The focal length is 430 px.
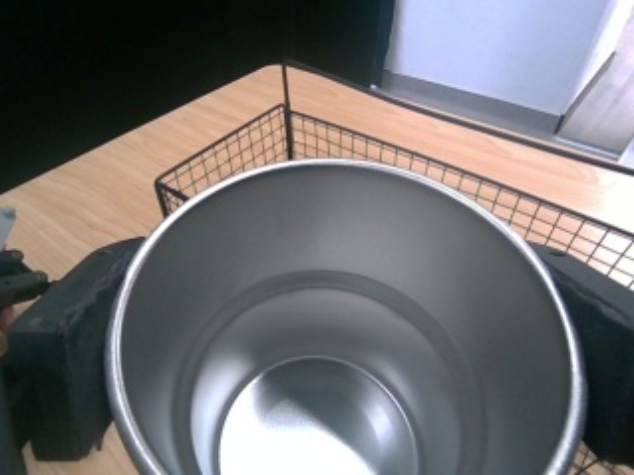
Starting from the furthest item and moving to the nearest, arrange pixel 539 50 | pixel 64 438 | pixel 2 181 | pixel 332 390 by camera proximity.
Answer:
pixel 539 50
pixel 2 181
pixel 332 390
pixel 64 438

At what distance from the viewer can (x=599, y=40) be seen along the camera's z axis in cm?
164.7

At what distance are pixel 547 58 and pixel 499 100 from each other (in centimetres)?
23.4

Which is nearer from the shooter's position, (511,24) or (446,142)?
(446,142)

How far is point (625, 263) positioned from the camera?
351 mm

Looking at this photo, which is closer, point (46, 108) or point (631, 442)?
point (631, 442)

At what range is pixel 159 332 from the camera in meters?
0.079

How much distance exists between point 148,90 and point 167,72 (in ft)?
0.295

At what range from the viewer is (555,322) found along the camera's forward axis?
0.074 metres

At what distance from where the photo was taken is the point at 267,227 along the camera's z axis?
0.094m

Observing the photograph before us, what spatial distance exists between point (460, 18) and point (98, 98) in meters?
1.443

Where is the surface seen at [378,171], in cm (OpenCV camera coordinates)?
(1.3, -1.4, 9.1)

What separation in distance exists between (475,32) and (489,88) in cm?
23.5

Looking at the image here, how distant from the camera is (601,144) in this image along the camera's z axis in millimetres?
1723

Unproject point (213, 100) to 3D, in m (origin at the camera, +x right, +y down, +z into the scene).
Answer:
(-0.140, -0.185, 0.573)

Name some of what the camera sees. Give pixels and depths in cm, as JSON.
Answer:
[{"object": "cup", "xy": [342, 326], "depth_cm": 10.9}]

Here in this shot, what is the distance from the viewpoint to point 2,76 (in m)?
0.963

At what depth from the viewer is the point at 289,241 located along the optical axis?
0.098 meters
